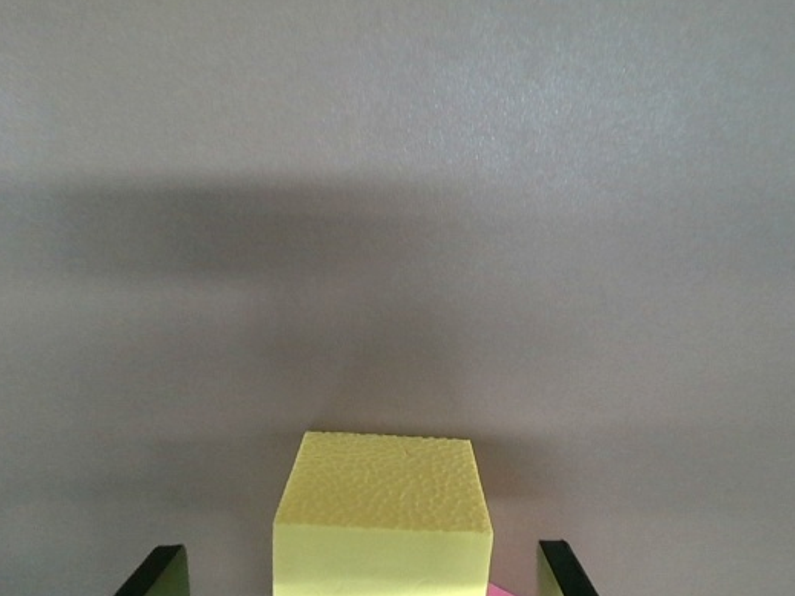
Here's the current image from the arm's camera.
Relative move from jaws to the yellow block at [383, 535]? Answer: I can touch the yellow block at [383, 535] with my fingertips by moving 0.006m right, 0.006m up and 0.001m back.
